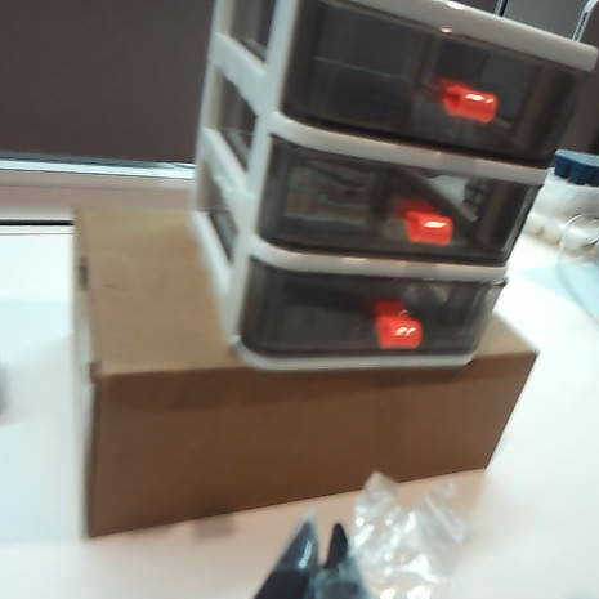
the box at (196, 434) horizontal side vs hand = left
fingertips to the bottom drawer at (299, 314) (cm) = 17
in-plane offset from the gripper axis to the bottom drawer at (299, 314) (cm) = left 3; down 5
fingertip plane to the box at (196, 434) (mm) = 138
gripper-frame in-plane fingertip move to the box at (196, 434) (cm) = left 7; down 10
